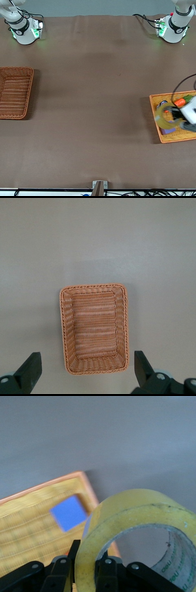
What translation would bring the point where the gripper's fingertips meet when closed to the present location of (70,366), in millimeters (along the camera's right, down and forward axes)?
(-94, 202, 419)

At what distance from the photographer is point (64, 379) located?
65.4 centimetres

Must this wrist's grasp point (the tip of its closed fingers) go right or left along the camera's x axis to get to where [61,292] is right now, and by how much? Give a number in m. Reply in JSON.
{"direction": "left", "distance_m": 0.120}

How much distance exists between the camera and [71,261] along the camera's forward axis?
24.27 inches

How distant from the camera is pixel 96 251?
0.61m

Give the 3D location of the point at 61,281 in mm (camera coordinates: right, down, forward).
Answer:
(-142, -55, 623)

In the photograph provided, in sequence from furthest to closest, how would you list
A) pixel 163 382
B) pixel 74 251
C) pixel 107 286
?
pixel 74 251, pixel 107 286, pixel 163 382

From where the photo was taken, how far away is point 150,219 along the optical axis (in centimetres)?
60.6

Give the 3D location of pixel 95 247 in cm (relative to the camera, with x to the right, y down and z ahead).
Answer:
(-1.2, -18.9, 61.3)

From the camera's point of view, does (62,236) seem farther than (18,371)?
Yes

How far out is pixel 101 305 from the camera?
62.7 cm

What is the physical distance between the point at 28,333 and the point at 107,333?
321mm

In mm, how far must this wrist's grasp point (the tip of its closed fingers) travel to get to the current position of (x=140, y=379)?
58

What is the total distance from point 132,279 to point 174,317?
235 millimetres

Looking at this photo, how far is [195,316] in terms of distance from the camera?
2.108 ft

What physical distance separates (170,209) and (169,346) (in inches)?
21.48

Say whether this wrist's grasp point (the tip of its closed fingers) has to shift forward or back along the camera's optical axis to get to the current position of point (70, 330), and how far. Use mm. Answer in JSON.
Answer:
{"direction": "forward", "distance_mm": 445}

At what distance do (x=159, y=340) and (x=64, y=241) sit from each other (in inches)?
21.67

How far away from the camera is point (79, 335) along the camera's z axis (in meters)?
0.64

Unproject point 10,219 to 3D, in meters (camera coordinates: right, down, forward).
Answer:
(-0.333, -0.291, 0.600)

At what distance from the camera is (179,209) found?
0.60m

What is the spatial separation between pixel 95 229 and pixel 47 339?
474 mm

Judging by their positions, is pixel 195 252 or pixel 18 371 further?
pixel 195 252

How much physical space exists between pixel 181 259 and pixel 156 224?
16.7cm

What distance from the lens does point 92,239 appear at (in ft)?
2.00

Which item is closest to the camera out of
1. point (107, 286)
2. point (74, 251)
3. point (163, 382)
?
point (163, 382)

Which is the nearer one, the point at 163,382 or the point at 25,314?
the point at 163,382
